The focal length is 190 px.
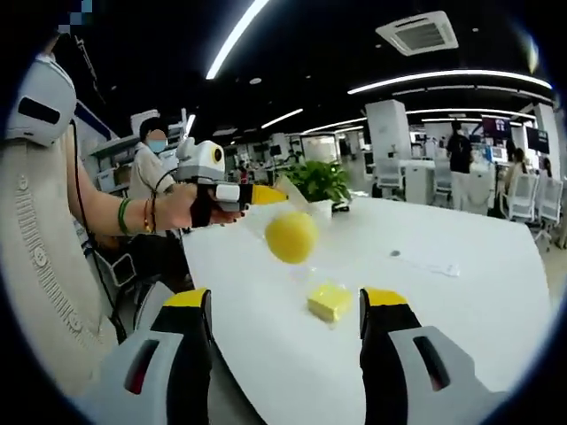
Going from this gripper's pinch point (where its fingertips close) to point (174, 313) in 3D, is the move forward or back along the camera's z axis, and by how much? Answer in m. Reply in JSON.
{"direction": "back", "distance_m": 0.056}

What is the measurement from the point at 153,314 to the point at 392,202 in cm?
128.1

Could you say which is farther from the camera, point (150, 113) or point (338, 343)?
point (150, 113)

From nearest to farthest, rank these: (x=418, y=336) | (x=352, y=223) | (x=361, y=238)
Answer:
(x=418, y=336), (x=361, y=238), (x=352, y=223)

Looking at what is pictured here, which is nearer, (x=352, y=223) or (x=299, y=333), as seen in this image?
(x=299, y=333)

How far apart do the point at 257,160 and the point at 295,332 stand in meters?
6.116

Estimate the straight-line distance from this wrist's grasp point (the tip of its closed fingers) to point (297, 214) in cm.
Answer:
14.7

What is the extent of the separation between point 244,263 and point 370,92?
5.468 metres

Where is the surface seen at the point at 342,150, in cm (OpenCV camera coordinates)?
(178.1, -183.8, 539.1)

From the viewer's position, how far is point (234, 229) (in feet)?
3.564

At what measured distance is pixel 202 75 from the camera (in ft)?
7.732

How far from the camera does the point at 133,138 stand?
1723mm

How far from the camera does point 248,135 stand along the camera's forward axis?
19.398ft

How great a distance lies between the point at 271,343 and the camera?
0.333 metres

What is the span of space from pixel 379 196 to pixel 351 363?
11.979 ft

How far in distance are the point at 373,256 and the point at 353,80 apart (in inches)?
165.10

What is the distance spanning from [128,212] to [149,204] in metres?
0.050

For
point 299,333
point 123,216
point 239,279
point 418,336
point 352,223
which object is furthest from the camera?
point 352,223

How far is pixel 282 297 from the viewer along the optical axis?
0.486 m

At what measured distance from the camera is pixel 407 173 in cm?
264.4

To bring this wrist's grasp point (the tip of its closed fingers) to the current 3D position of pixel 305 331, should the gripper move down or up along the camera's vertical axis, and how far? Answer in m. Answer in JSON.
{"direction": "down", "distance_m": 0.221}

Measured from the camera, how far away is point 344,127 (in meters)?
5.332

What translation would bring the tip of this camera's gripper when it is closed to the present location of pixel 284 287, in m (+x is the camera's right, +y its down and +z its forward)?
(-0.011, 0.178, 0.398)

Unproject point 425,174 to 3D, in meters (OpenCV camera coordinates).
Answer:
(2.316, -0.569, 2.399)

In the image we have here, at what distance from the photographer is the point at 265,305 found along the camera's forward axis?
0.463 m

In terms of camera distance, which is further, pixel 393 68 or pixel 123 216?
pixel 393 68

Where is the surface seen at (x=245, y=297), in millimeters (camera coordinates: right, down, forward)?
(-115, 260, 503)
